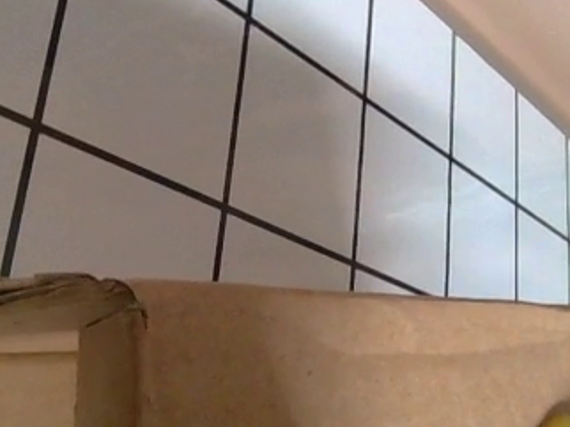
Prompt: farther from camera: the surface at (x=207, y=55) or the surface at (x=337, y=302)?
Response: Of the surface at (x=207, y=55) and the surface at (x=337, y=302), the more distant from the viewpoint is the surface at (x=207, y=55).

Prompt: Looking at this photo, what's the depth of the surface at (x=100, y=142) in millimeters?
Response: The distance between the lens and the surface at (x=100, y=142) is 272 mm.

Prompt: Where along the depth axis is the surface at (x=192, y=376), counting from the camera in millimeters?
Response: Along the camera's viewing axis, the surface at (x=192, y=376) is 85 mm out.

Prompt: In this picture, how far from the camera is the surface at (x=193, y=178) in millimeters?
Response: In this image, the depth of the surface at (x=193, y=178) is roughly 309 mm.

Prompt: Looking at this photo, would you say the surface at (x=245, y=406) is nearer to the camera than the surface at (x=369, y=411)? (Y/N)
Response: Y

